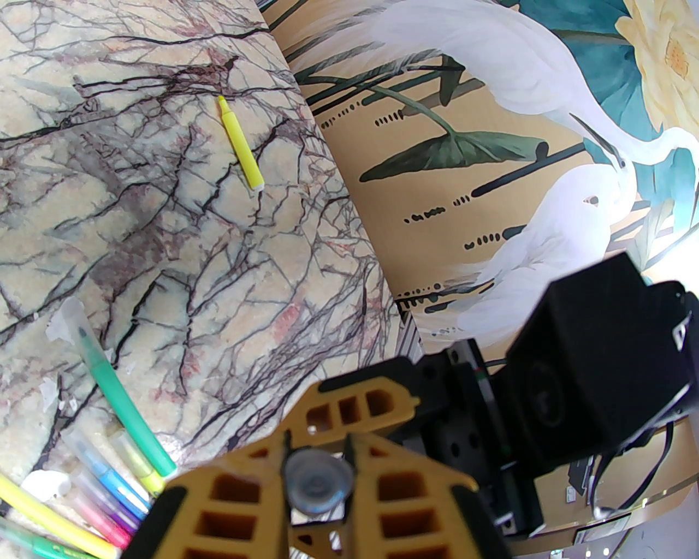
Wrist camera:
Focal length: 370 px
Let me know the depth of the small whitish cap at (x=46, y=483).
Somewhere near 0.140 m.
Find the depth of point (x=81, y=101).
0.226 m from the camera.
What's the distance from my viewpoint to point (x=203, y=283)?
0.308 m from the camera.
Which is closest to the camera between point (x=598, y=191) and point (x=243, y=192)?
point (x=243, y=192)
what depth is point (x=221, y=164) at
The depth is 0.365 m.
